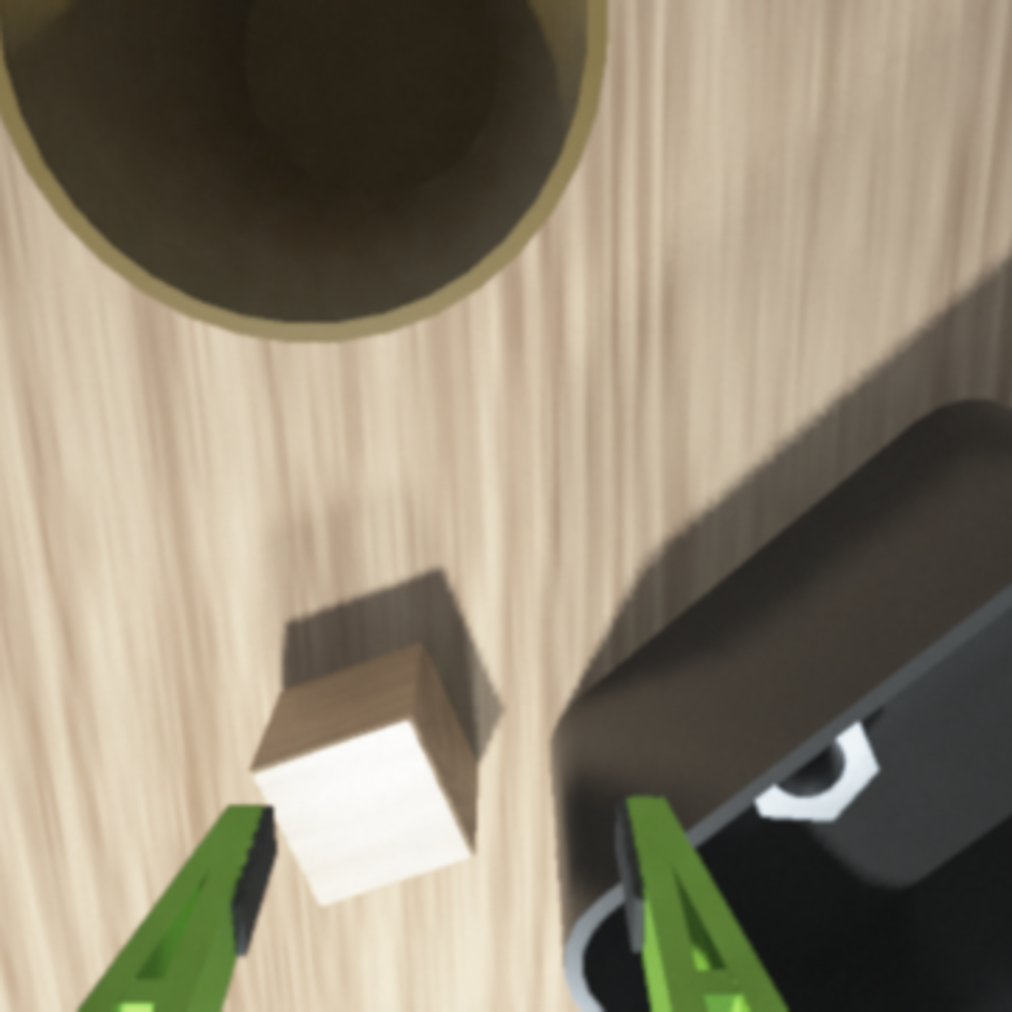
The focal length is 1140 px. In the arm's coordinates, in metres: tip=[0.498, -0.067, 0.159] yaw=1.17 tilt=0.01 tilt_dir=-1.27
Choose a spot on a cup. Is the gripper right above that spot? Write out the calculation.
Cup: pixel (299, 144)
Where the gripper would land: (483, 396)
Gap right in the image ~ -0.042 m
Gap up in the image ~ 0.060 m
Image right, in the arm's axes = (cos(yaw), sin(yaw)) = (cos(1.17), sin(1.17)) = (0.390, 0.921)
Image up, in the arm's axes = (-sin(yaw), cos(yaw)) = (-0.921, 0.390)
Move = gap right * image right + gap up * image up = -0.042 * (0.390, 0.921) + 0.060 * (-0.921, 0.390) = (-0.072, -0.015) m
Target = tip + move = (0.498, -0.067) + (-0.072, -0.015) = (0.426, -0.082) m
Distance to move = sqrt((-0.072)**2 + (-0.015)**2) = 0.074 m
Lined up (within 0.02 m)? 0.074 >= 0.02, so no
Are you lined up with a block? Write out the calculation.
Block: pixel (369, 777)
Where the gripper would land: (483, 396)
Gap right in the image ~ -0.028 m
Gap up in the image ~ -0.082 m
Image right, in the arm's axes = (cos(yaw), sin(yaw)) = (cos(1.17), sin(1.17)) = (0.390, 0.921)
Image up, in the arm's axes = (-sin(yaw), cos(yaw)) = (-0.921, 0.390)
Move = gap right * image right + gap up * image up = -0.028 * (0.390, 0.921) + (-0.082) * (-0.921, 0.390) = (0.065, -0.058) m
Target = tip + move = (0.498, -0.067) + (0.065, -0.058) = (0.563, -0.125) m
Distance to move = sqrt(0.065**2 + (-0.058)**2) = 0.087 m
Lined up (within 0.02 m)? 0.087 >= 0.02, so no
